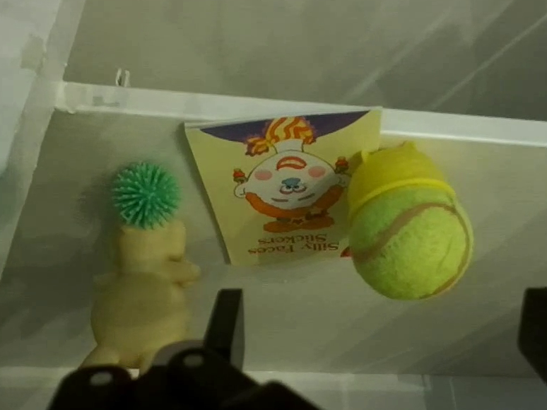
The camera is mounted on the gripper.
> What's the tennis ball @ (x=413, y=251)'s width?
61 mm
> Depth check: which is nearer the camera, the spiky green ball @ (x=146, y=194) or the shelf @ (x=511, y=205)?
the spiky green ball
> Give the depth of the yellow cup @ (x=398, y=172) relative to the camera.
266 mm
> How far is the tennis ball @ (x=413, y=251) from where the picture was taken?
249 mm
